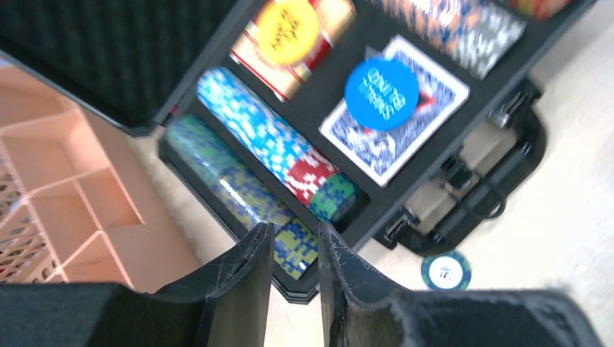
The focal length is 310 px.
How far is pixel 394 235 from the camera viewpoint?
23.6 cm

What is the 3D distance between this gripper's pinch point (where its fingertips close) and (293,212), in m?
0.107

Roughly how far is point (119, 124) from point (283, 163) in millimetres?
167

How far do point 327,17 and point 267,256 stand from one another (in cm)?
19.6

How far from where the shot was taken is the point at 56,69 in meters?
0.272

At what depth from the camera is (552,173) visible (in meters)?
0.245

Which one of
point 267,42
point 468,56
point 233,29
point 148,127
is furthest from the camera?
point 148,127

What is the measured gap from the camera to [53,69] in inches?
10.67

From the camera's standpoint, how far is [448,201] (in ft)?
0.874

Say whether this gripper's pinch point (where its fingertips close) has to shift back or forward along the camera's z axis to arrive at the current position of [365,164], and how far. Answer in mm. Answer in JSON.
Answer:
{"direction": "forward", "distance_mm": 84}

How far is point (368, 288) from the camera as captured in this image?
0.072 meters

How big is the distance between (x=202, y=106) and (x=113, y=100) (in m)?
0.089

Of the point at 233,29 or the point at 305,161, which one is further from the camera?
the point at 233,29

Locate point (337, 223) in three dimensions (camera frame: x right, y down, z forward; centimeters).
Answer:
(2.0, 3.7, 24.5)

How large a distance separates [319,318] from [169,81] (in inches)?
10.63

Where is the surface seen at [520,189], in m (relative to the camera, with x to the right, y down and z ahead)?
(0.171, 0.010, 0.252)

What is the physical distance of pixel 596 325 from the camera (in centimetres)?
23.5

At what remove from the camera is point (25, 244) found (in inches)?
14.16

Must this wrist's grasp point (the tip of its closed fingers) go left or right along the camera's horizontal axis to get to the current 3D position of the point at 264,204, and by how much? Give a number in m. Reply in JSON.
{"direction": "left", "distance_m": 0.030}

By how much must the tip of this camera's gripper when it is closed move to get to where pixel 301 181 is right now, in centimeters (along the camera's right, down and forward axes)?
(0.0, -2.1, 8.8)

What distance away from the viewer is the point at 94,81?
28.5cm

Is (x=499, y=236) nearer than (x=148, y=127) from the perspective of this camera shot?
Yes

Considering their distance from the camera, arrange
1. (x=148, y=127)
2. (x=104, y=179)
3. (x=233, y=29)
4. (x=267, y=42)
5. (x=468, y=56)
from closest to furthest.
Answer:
(x=468, y=56) → (x=267, y=42) → (x=233, y=29) → (x=148, y=127) → (x=104, y=179)

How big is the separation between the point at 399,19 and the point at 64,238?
36.0 cm

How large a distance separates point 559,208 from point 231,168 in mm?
266

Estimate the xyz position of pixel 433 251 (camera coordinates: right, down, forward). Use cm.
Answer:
(9.8, 6.1, 25.0)

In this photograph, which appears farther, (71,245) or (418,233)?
(71,245)
